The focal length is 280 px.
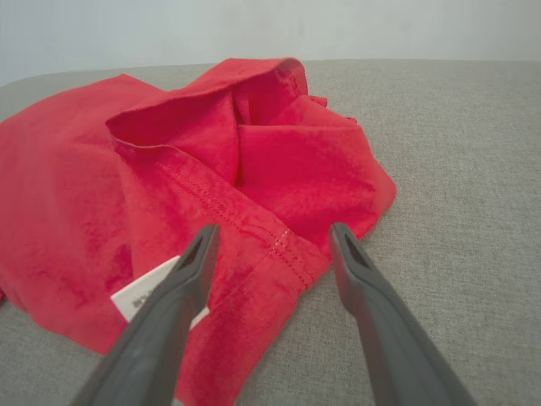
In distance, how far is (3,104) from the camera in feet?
1.360

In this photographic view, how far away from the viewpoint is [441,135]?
0.215 meters

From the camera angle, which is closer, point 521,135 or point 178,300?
point 178,300

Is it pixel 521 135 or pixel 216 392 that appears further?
pixel 521 135

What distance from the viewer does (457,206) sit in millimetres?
168

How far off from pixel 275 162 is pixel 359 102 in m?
0.144

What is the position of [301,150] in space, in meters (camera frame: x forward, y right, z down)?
(0.161, 0.019, -0.030)

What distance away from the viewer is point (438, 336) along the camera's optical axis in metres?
0.123

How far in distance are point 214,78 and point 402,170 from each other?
0.145 metres

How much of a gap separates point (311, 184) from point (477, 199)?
4.25 inches

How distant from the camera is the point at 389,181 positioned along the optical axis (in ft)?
0.550

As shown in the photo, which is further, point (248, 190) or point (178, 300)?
point (248, 190)

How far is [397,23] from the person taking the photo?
459 millimetres

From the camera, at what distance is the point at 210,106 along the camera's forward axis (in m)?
0.178

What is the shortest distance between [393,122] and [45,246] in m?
0.273

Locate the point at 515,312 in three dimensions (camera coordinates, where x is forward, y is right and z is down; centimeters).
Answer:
(12.3, 12.2, 5.4)

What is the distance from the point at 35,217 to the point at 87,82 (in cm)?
30.8

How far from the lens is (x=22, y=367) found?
15.1cm

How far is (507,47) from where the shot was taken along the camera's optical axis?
0.431m

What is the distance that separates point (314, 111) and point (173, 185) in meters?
0.102

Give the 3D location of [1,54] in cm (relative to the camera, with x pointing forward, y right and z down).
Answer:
(72.5, -68.9, -37.9)

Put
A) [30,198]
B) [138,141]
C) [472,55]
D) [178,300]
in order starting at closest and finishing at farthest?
[178,300] < [138,141] < [30,198] < [472,55]

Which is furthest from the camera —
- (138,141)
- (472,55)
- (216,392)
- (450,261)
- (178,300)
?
(472,55)
